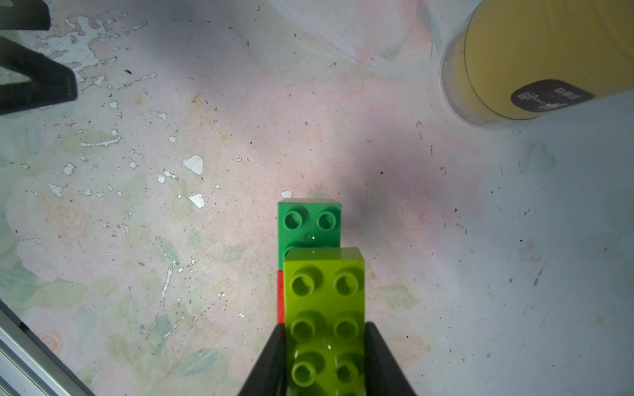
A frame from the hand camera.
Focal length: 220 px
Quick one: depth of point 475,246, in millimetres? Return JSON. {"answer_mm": 264}
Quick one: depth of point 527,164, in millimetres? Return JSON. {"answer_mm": 260}
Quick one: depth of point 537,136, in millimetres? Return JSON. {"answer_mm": 258}
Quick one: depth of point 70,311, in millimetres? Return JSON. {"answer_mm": 241}
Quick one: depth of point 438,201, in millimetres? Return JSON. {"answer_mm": 257}
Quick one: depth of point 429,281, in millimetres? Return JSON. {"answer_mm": 264}
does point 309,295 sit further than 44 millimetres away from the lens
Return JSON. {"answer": true}
